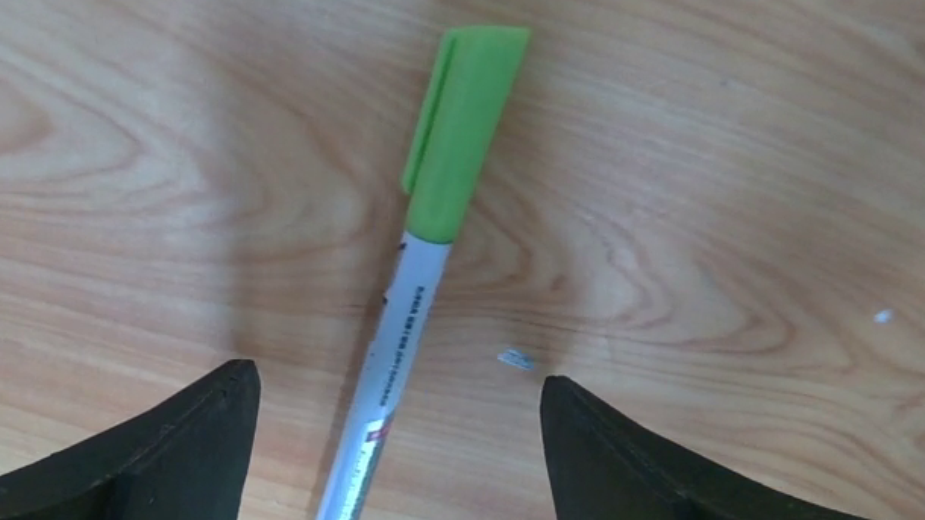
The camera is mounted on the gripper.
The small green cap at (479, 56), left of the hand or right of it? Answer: right
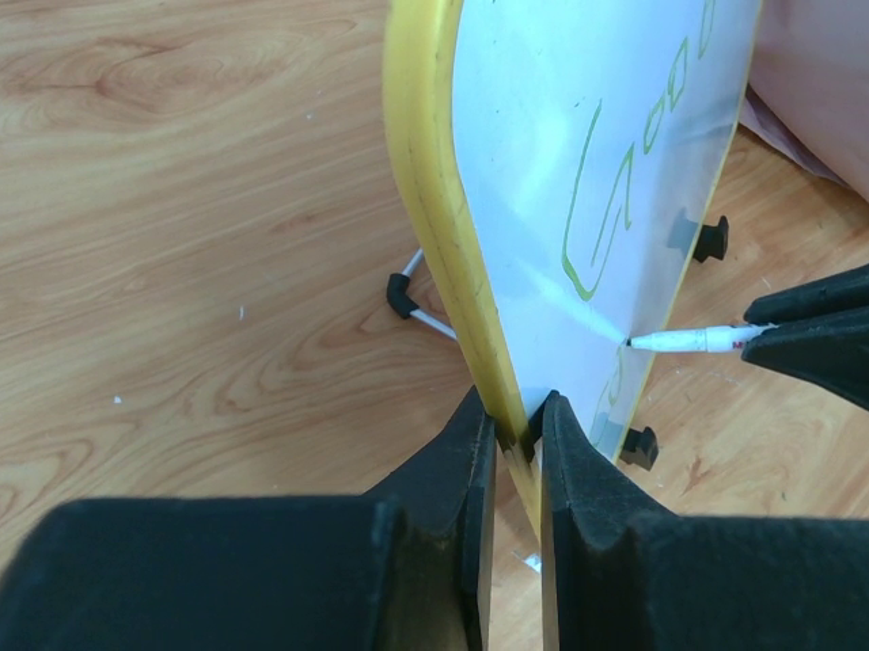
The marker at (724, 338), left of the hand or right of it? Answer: right
